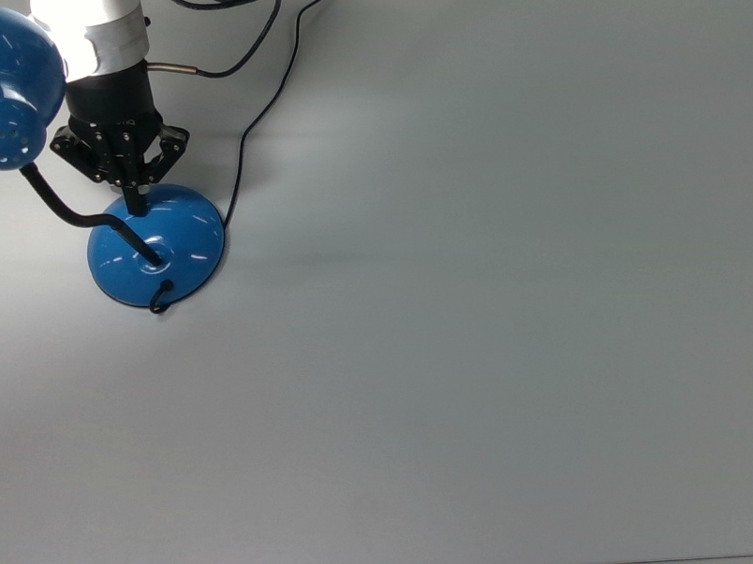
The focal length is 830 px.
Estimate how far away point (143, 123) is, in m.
0.785
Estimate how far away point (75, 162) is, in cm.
80.7
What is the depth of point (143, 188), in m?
0.841
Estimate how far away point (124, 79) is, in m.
0.736
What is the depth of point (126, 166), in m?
0.809
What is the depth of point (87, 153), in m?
0.816
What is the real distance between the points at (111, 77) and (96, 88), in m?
0.017
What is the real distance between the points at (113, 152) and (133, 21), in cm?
15.2
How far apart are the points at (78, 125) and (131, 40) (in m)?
0.120
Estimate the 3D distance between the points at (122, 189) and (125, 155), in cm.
4.9
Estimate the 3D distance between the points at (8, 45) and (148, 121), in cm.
13.3
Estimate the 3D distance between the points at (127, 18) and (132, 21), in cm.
0.6
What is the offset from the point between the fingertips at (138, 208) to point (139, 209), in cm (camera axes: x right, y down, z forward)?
0.6, 0.1, -1.2
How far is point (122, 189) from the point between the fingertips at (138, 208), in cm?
3.6
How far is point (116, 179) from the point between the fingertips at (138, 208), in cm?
5.1
